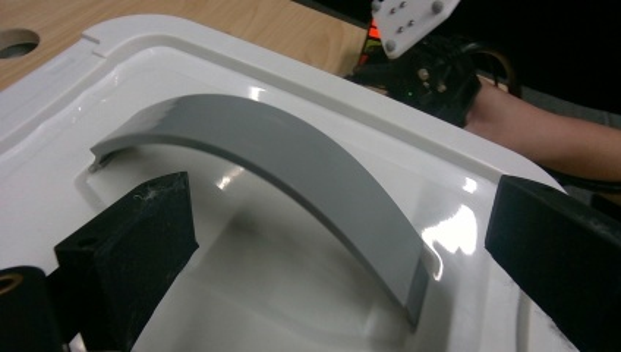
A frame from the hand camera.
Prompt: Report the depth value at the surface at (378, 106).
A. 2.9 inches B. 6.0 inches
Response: B

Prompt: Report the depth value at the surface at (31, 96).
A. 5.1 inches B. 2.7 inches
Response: A

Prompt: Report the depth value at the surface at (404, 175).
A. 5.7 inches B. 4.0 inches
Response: A

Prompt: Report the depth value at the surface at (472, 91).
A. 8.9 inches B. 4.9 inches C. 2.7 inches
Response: A

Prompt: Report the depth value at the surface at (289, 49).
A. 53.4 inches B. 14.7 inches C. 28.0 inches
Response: B

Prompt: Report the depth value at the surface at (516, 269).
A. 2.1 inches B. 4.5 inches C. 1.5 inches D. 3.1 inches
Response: D

